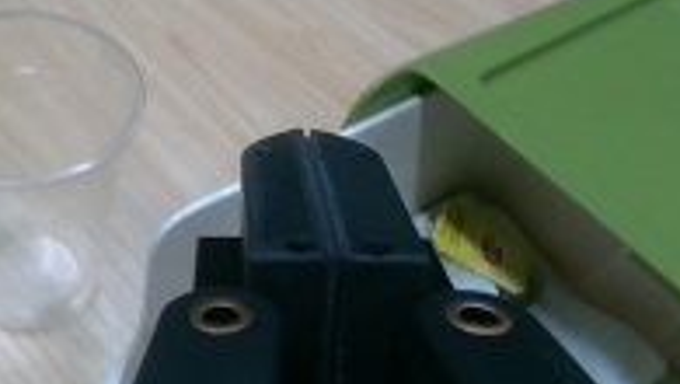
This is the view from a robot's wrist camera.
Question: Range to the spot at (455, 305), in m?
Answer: The camera is 0.079 meters from the spot at (455, 305).

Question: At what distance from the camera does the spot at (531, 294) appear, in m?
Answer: Close to 0.239 meters.

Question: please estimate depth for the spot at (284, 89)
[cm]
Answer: I'd estimate 36.9 centimeters.

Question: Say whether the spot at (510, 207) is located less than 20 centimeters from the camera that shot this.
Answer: no

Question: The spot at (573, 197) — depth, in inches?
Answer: It's roughly 6.9 inches from the lens.

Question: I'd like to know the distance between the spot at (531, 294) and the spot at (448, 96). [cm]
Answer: roughly 7.9 centimeters

